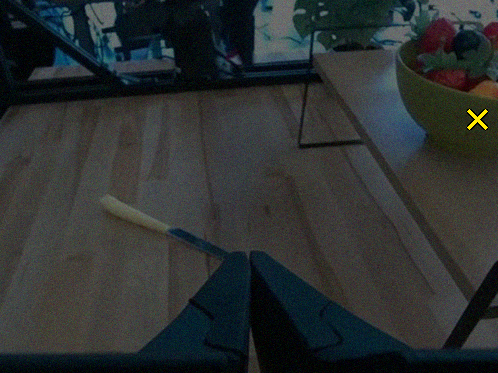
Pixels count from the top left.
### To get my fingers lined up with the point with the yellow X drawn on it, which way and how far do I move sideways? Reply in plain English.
I'd say 18 centimetres right.

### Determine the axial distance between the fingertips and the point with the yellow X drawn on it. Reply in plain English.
19 centimetres or so.

